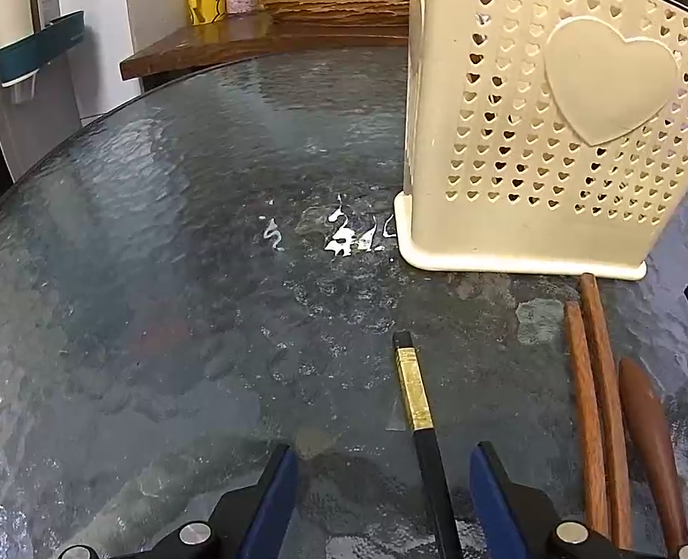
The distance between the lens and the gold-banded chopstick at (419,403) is 13cm.
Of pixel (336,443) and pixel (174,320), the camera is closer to pixel (336,443).
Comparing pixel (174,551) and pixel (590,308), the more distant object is pixel (590,308).
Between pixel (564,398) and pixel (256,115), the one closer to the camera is pixel (564,398).
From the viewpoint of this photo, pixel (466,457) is 13cm away.
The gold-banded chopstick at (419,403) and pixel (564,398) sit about 6cm from each other.
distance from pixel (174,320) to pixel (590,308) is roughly 18cm
